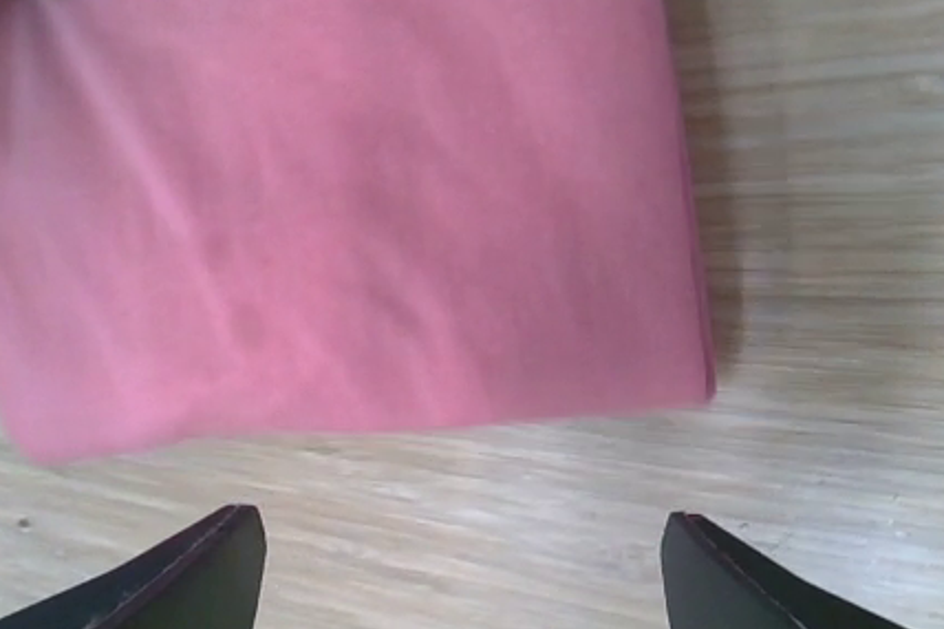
The side-to-side move that centers the gripper on the cloth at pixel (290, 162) is 4.7cm to the left.
Projected onto the approach axis, the distance from the fingertips to the cloth comes to 12.2cm.
